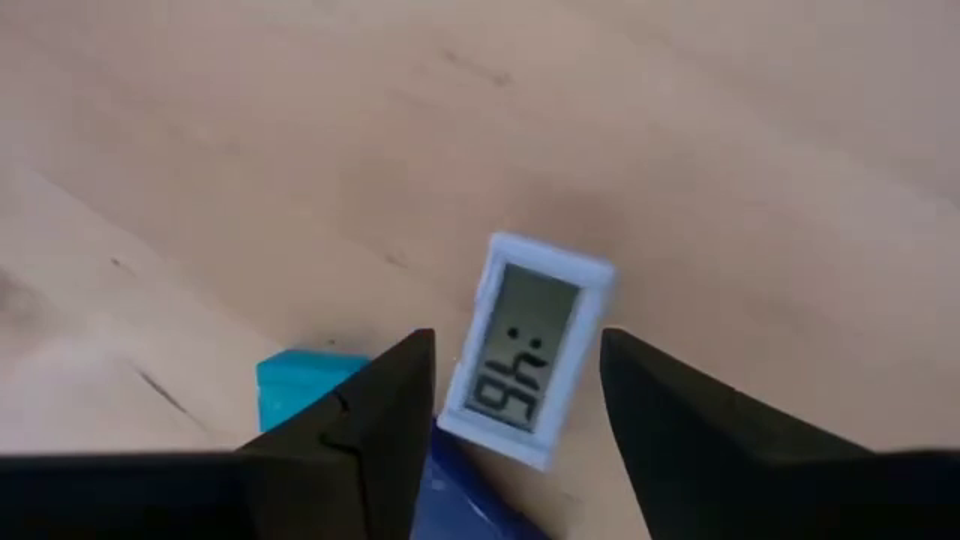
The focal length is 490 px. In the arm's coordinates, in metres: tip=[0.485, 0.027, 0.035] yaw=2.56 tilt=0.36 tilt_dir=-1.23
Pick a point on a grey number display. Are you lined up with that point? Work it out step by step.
Grey number display: pixel (528, 357)
Going straight down, the gripper lands at: (546, 315)
Offset right in the picture ≈ -0.005 m
Offset up in the picture ≈ -0.013 m
Picture right, in the arm's axes = (cos(yaw), sin(yaw)) = (cos(2.56), sin(2.56)) = (-0.836, 0.549)
Picture up, in the arm's axes = (-sin(yaw), cos(yaw)) = (-0.549, -0.836)
Move = offset right · picture right + offset up · picture up = -0.005 · (-0.836, 0.549) + (-0.013) · (-0.549, -0.836) = (0.011, 0.008) m
New position = tip + move = (0.485, 0.027) + (0.011, 0.008) = (0.496, 0.035) m
Distance to move = √(0.011² + 0.008²) = 0.014 m
Lined up (within 0.02 m)? 0.014 < 0.02, so yes
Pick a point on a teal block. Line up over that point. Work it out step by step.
Teal block: pixel (306, 386)
Going straight down, the gripper lands at: (546, 315)
Offset right in the picture ≈ -0.076 m
Offset up in the picture ≈ -0.027 m
Picture right, in the arm's axes = (cos(yaw), sin(yaw)) = (cos(2.56), sin(2.56)) = (-0.836, 0.549)
Picture up, in the arm's axes = (-sin(yaw), cos(yaw)) = (-0.549, -0.836)
Move = offset right · picture right + offset up · picture up = -0.076 · (-0.836, 0.549) + (-0.027) · (-0.549, -0.836) = (0.078, -0.019) m
New position = tip + move = (0.485, 0.027) + (0.078, -0.019) = (0.563, 0.008) m
Distance to move = √(0.078² + (-0.019)²) = 0.080 m
Lined up already (within 0.02 m)? 0.080 ≥ 0.02, so no
